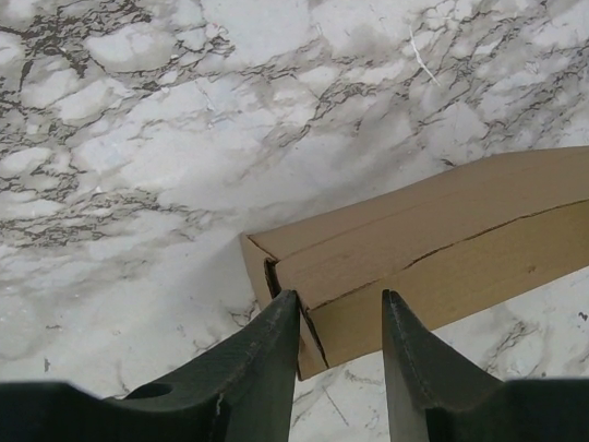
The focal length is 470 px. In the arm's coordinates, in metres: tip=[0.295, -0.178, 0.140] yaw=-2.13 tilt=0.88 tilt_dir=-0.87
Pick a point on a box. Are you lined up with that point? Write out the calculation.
Box: at (459, 240)
Going straight down, the gripper lands at: (330, 294)
Offset right in the picture ≈ 0.050 m
Offset up in the picture ≈ 0.017 m
Picture right, in the arm's axes = (cos(yaw), sin(yaw)) = (cos(-2.13), sin(-2.13)) = (-0.531, -0.848)
Picture up, in the arm's axes = (-sin(yaw), cos(yaw)) = (0.848, -0.531)
Move = offset right × picture right + offset up × picture up = 0.050 × (-0.531, -0.848) + 0.017 × (0.848, -0.531) = (-0.012, -0.051) m
New position = tip + move = (0.295, -0.178) + (-0.012, -0.051) = (0.283, -0.229) m
Length of the move = √((-0.012)² + (-0.051)²) = 0.052 m
Lined up (within 0.02 m)? 0.052 ≥ 0.02, so no
